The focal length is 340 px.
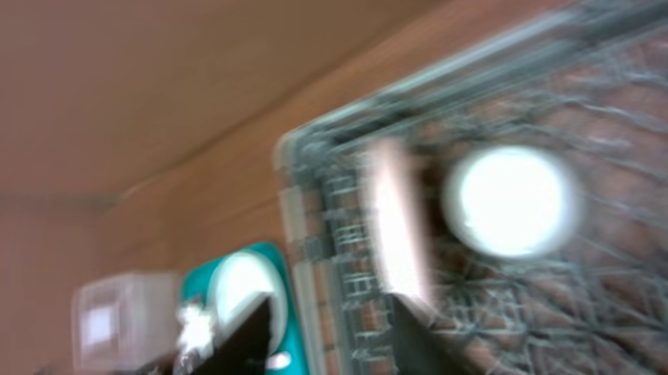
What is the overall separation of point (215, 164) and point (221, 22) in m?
0.338

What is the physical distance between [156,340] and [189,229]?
0.228m

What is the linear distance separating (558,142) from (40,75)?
646mm

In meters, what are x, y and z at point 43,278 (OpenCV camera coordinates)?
(-0.802, 0.259, 0.936)

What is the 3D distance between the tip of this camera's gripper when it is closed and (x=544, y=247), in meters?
0.251

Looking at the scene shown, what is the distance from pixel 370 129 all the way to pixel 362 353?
29.9 cm

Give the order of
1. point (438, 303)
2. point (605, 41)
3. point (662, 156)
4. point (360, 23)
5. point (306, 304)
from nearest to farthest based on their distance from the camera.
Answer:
1. point (662, 156)
2. point (605, 41)
3. point (438, 303)
4. point (360, 23)
5. point (306, 304)

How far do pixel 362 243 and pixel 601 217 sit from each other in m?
0.268

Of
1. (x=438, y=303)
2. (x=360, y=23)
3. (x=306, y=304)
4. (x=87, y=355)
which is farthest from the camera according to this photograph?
(x=87, y=355)

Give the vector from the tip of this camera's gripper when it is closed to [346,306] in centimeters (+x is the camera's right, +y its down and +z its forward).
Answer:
(2.0, 12.7, 35.9)

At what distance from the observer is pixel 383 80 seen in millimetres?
474

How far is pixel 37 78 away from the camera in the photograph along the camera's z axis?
46.0 cm

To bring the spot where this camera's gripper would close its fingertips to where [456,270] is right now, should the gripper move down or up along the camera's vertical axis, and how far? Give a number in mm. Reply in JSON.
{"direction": "down", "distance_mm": 63}

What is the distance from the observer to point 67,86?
48.4cm

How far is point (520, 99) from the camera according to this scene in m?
0.367

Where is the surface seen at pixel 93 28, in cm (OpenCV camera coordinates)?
(-27.9, -18.5, 39.4)

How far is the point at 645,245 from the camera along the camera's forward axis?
0.299 meters

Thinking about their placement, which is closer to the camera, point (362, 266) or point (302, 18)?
point (302, 18)

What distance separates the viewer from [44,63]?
43.4 centimetres

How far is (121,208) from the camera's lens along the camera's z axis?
93.5cm

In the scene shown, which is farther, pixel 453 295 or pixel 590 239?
pixel 453 295

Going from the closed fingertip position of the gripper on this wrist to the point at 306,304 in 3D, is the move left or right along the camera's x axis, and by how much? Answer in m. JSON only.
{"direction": "left", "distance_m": 0.038}

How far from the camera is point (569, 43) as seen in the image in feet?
1.031

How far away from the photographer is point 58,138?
60.7cm

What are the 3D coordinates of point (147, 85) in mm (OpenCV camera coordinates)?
(-275, -151, 505)

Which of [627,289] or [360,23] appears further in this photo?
[360,23]

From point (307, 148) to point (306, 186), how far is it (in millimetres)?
54
